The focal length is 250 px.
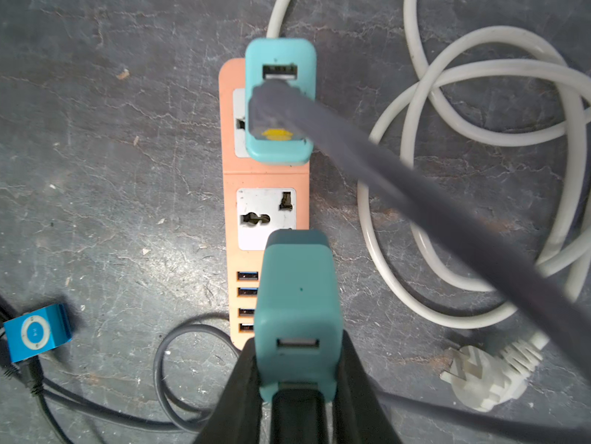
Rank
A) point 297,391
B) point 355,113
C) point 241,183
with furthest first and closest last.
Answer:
point 355,113
point 241,183
point 297,391

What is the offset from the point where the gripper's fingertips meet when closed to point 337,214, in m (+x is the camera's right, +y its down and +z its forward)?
(0.030, -0.054, 0.075)

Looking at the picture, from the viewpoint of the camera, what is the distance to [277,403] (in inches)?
2.62

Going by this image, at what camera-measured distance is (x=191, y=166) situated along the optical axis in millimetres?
167

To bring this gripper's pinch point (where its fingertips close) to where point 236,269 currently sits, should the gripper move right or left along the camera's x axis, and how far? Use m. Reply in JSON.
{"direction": "left", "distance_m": 0.034}

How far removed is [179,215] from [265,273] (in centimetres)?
12.0

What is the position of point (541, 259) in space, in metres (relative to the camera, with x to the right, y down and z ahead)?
(0.163, 0.023, 0.168)

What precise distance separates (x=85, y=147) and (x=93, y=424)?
0.682 feet

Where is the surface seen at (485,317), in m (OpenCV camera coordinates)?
(0.131, 0.061, 0.176)

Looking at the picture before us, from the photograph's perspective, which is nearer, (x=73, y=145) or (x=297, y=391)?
(x=297, y=391)

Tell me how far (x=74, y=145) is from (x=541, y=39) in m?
0.293

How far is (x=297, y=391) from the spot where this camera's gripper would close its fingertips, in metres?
0.028

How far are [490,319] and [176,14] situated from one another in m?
0.280

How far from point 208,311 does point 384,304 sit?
13.0 centimetres

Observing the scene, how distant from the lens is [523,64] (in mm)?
134

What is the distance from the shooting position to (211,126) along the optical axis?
0.163m

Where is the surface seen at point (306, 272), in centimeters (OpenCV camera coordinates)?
(0.4, 1.5, 7.9)

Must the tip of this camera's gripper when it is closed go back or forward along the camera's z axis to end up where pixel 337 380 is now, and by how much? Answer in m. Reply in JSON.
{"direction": "back", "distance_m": 0.023}

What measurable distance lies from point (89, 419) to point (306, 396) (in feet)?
0.802

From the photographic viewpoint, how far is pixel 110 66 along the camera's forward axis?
6.17 inches

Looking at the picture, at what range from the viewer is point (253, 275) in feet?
0.494

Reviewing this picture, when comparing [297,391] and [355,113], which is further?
[355,113]

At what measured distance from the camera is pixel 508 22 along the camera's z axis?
0.488ft

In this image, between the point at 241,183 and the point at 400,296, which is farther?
the point at 400,296

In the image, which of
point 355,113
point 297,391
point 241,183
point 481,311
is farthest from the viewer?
point 481,311

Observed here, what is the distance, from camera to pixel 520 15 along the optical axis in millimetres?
148

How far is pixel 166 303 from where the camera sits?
185 millimetres
